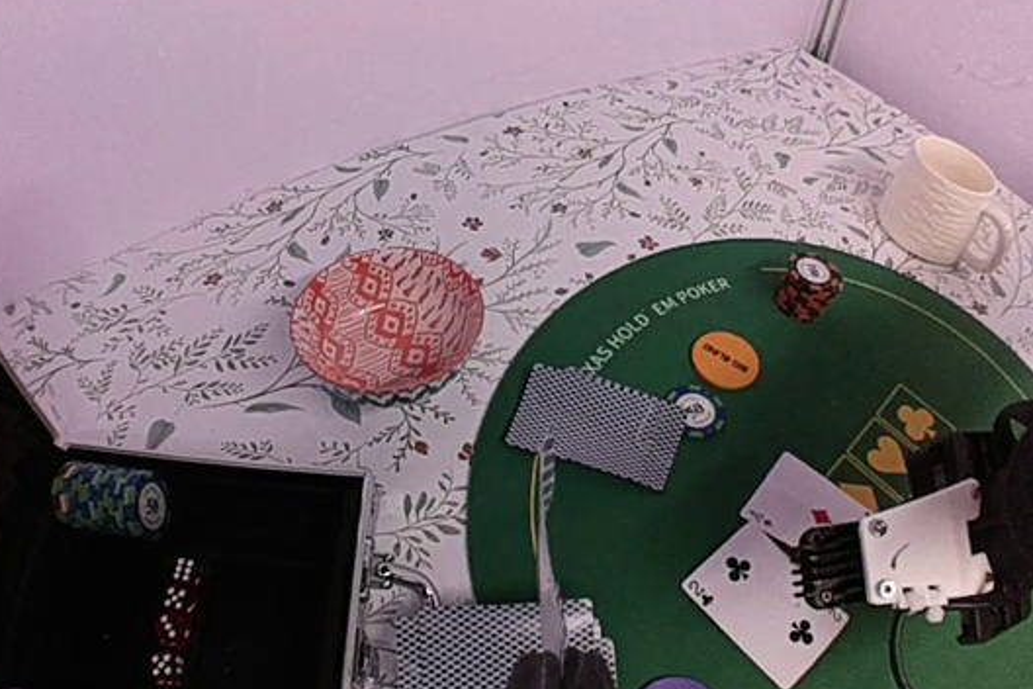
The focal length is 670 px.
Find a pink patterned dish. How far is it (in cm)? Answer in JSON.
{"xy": [390, 320], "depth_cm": 43.6}
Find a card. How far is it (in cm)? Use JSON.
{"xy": [742, 586], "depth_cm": 34.3}
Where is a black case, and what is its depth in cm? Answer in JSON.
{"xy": [49, 605], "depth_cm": 27.2}
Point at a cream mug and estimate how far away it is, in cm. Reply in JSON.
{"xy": [938, 204], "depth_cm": 51.3}
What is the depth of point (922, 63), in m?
0.76
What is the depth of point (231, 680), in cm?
28.0
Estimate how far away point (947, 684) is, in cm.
30.7
